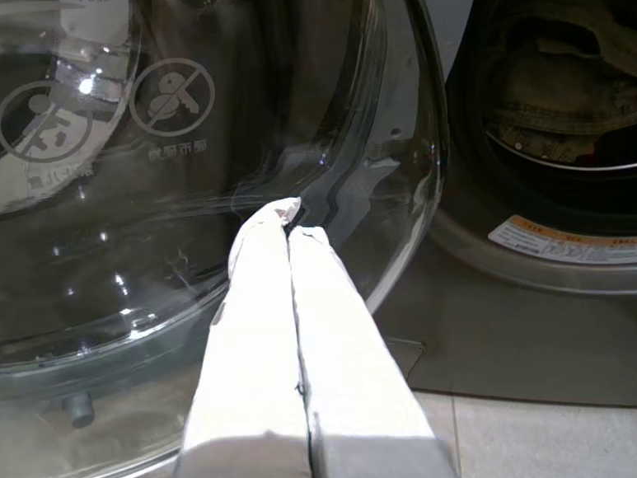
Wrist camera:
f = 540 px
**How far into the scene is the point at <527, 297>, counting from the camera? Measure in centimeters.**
65.0 cm

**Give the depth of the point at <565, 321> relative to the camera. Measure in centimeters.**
68.9 cm

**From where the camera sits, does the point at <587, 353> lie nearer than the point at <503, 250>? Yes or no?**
No

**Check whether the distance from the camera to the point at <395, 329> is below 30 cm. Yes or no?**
No

